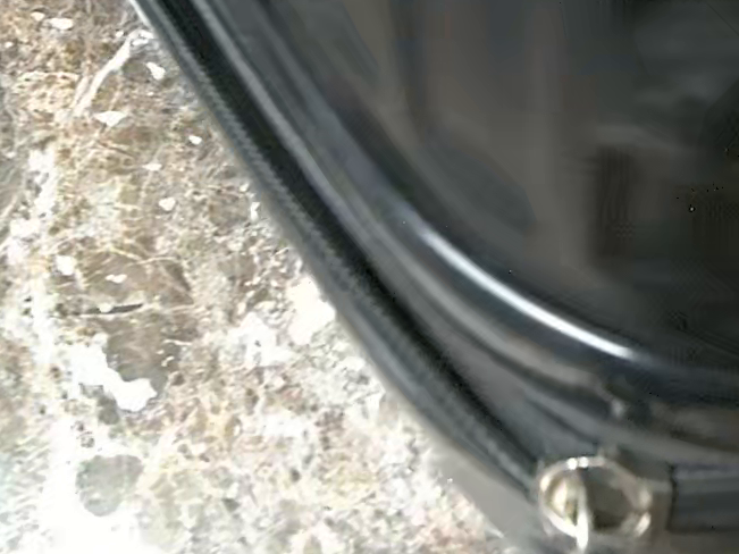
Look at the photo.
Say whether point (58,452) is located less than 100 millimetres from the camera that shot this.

No

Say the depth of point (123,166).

285 millimetres

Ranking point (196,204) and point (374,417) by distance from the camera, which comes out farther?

Point (196,204)

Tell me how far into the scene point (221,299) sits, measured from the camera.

254 millimetres

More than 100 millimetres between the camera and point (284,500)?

Yes

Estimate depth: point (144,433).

241 millimetres

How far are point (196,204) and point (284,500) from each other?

97 millimetres

